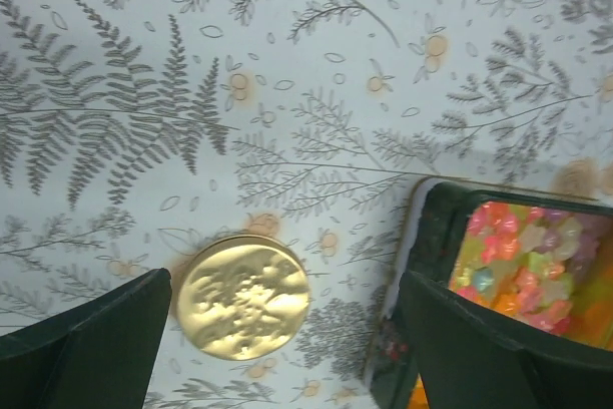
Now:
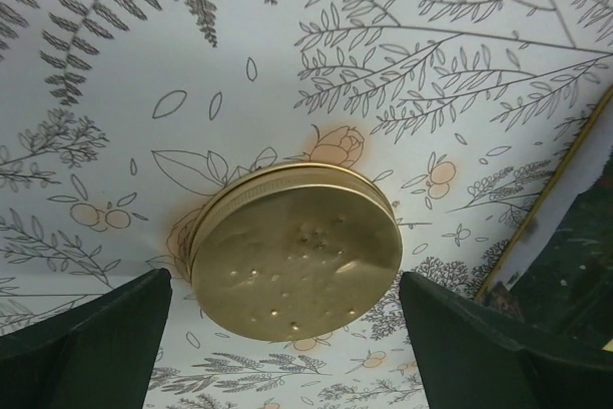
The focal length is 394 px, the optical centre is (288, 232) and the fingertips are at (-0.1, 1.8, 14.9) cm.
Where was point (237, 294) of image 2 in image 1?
[206, 320]
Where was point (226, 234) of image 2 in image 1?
[199, 277]
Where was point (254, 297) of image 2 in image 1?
[217, 323]
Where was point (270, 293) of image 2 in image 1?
[227, 320]
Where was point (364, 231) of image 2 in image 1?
[282, 275]
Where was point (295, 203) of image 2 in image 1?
[239, 257]
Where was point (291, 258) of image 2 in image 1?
[239, 295]
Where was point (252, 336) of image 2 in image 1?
[218, 355]
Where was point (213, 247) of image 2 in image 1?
[191, 286]
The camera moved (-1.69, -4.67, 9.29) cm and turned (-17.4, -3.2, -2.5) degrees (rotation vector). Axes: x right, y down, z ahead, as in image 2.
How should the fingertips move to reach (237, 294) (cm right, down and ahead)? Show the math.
In image 1: (206, 320)
Lens distortion: small
With the camera's turn undone = (206, 320) rotated by (17.4, 3.2, 2.5) degrees = (229, 196)
Parallax in y = 196 − 294 = -98 px
Pixels from centre = 196 − 232 = -36 px
Depth = (focal length × move down − pixels from centre × move ahead) ÷ parallax = (394 × (-4.67) − (-36) × 9.29) ÷ (-98) = (-1839.98 − (-334.44)) ÷ (-98) = -1505.54 ÷ (-98) = 15.4 cm
Right of the camera = (x − centre x) × depth ÷ focal length = (237 − 288) × 15.4 ÷ 394 = -2.0 cm
Down from the camera = (y − centre y) × depth ÷ focal length = (294 − 232) × 15.4 ÷ 394 = 2.4 cm
Offset = (right, down, depth) − fingertips = (-2.0, 2.4, 15.4) − (-0.1, 1.8, 14.9) = (-1.9, 0.6, 0.5) cm
Between the fingers? yes
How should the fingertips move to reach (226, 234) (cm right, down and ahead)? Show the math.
In image 1: (199, 277)
Lens distortion: small
With the camera's turn undone = (199, 277) rotated by (17.4, 3.2, 2.5) degrees = (222, 153)
Parallax in y = 153 − 234 = -81 px
Pixels from centre = 153 − 232 = -79 px
Depth = (focal length × move down − pixels from centre × move ahead) ÷ parallax = (394 × (-4.67) − (-79) × 9.29) ÷ (-81) = (-1839.98 − (-733.91)) ÷ (-81) = -1106.07 ÷ (-81) = 13.7 cm
Right of the camera = (x − centre x) × depth ÷ focal length = (226 − 288) × 13.7 ÷ 394 = -2.2 cm
Down from the camera = (y − centre y) × depth ÷ focal length = (234 − 232) × 13.7 ÷ 394 = 0.1 cm
Offset = (right, down, depth) − fingertips = (-2.2, 0.1, 13.7) − (-0.1, 1.8, 14.9) = (-2.1, -1.7, -1.2) cm
Between the fingers? no
